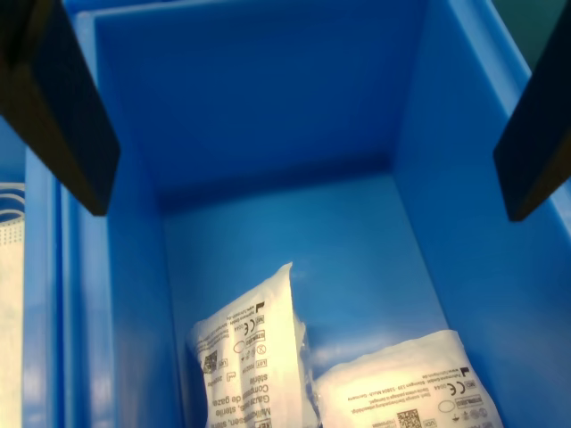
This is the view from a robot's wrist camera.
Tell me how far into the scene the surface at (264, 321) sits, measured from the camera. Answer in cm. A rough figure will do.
20cm
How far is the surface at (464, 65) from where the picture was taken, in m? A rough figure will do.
0.20m
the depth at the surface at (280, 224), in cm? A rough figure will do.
29cm
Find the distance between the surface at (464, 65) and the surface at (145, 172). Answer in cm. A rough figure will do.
15cm
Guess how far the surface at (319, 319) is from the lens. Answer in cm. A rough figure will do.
26cm
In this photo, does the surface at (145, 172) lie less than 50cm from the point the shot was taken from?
yes
